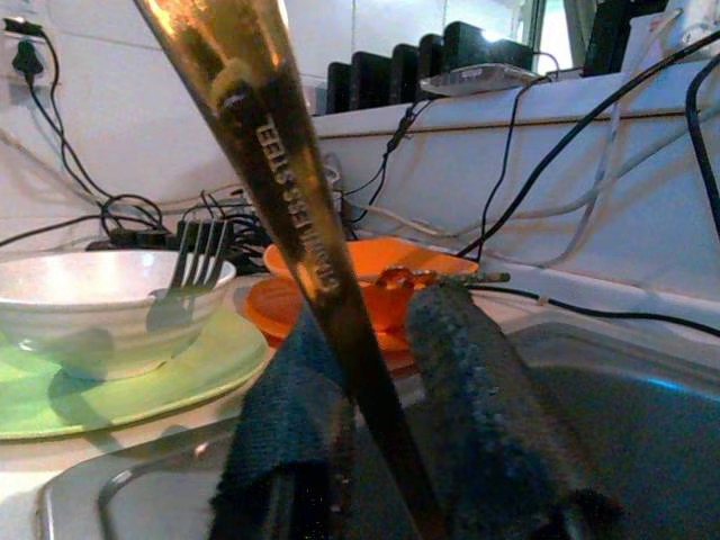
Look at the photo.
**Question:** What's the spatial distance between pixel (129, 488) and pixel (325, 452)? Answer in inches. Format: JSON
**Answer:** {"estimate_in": 7.3}

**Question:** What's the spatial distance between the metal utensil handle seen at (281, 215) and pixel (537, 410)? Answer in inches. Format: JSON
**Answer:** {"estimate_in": 1.7}

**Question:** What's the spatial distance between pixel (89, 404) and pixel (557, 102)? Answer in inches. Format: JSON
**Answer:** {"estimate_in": 18.4}

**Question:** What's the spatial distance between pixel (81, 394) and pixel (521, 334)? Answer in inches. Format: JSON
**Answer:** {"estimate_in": 13.2}

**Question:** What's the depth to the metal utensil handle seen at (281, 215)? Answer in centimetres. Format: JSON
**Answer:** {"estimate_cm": 6.3}

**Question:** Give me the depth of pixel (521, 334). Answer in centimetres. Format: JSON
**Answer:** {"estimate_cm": 39.9}

